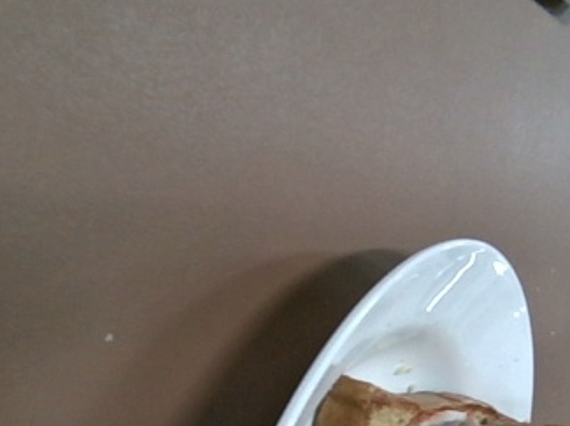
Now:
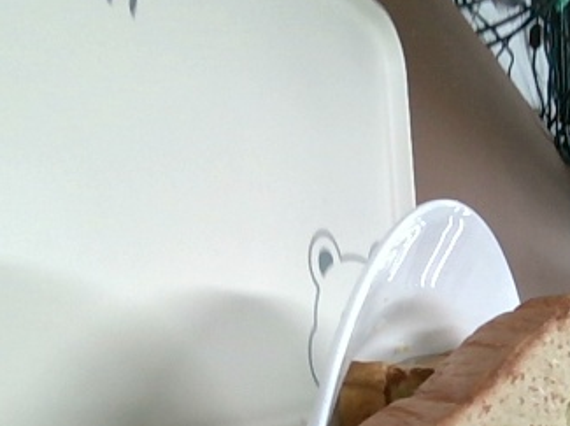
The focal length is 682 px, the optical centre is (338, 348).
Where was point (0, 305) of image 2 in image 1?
out of view
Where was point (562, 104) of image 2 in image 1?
out of view
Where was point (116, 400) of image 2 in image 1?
out of view
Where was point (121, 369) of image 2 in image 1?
out of view
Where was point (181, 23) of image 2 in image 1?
out of view
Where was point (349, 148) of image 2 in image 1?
out of view
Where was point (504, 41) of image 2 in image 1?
out of view
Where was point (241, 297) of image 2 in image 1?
out of view
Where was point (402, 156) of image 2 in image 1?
out of view
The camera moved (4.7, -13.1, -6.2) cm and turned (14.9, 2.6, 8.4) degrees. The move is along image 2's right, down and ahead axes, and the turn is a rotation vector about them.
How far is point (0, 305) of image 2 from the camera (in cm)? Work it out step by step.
Same point in image 1: out of view, so can't triangulate
Depth by eye: about 20.8 cm
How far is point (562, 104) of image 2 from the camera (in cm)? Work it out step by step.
Same point in image 1: out of view, so can't triangulate
Depth by eye: about 96.9 cm
